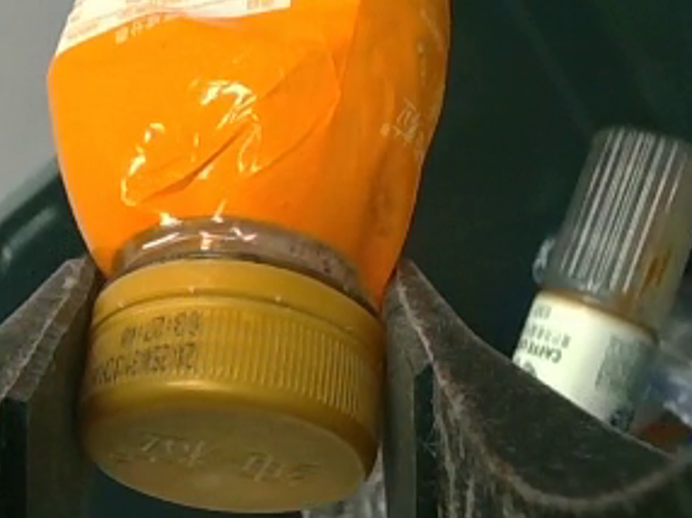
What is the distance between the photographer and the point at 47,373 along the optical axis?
0.335 feet

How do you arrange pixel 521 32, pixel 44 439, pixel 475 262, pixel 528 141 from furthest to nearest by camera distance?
pixel 475 262 > pixel 528 141 > pixel 521 32 > pixel 44 439

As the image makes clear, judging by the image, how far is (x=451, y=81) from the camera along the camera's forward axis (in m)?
0.416

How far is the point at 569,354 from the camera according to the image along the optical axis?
15.60 inches

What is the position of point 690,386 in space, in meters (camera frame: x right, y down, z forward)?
(0.146, 0.053, 0.419)

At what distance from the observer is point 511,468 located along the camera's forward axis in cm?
7.3

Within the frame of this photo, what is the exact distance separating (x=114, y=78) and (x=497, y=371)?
71 millimetres

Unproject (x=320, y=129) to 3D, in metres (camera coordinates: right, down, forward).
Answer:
(-0.004, -0.018, 0.129)

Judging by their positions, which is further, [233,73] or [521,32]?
[521,32]

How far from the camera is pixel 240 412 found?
113 millimetres

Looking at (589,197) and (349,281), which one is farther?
(589,197)

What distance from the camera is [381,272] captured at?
140 millimetres

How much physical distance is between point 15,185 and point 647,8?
0.910 feet

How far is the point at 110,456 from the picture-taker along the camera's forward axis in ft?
0.406

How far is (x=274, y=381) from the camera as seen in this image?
4.43 inches

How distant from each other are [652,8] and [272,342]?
0.257 m

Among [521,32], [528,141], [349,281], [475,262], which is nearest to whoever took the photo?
[349,281]

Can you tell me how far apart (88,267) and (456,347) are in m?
0.059

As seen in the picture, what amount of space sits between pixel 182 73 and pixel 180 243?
0.081 ft

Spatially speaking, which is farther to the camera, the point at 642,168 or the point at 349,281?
the point at 642,168

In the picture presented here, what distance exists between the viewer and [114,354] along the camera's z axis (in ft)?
0.380

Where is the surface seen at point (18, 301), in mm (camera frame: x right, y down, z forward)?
(-147, 19, 420)
